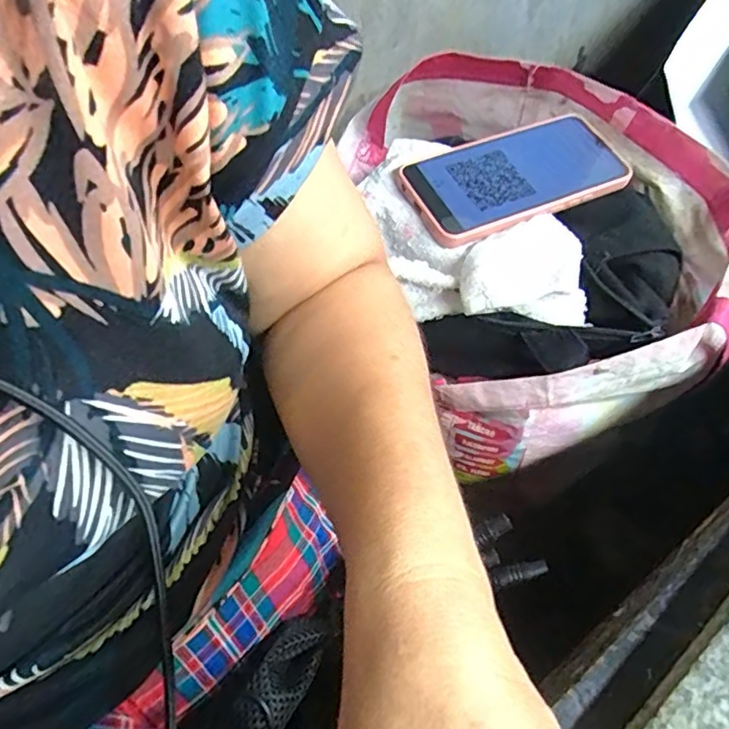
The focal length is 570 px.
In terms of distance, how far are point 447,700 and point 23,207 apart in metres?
0.175

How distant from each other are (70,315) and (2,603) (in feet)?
0.389

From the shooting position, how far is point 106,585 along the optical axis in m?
0.246

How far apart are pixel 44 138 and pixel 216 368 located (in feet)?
0.348

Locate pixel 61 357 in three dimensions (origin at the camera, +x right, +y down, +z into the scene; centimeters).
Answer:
(-10.1, -0.2, 19.2)

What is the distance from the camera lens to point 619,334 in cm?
36.1

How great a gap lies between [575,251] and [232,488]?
271 mm

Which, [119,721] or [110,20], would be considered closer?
[110,20]

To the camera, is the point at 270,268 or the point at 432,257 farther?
the point at 432,257

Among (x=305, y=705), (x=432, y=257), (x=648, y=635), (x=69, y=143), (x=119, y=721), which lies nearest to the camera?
(x=69, y=143)

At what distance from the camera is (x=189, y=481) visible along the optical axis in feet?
0.903

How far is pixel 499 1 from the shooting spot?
0.639 metres

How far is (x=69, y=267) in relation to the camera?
0.182 metres

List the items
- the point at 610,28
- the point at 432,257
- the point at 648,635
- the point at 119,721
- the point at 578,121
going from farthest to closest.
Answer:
the point at 610,28, the point at 578,121, the point at 432,257, the point at 119,721, the point at 648,635

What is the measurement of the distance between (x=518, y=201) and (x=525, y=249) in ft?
0.144

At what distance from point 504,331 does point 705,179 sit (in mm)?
215

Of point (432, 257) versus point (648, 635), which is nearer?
point (648, 635)

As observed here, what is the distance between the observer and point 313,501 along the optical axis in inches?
14.39

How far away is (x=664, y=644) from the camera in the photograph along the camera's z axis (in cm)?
21.8

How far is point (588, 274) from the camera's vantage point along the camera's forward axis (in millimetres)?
379

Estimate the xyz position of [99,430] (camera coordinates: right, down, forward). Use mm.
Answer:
(-96, 24, 207)

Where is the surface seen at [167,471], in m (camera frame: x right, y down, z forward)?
(-0.084, 0.046, 0.243)

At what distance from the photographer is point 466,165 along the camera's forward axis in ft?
1.376
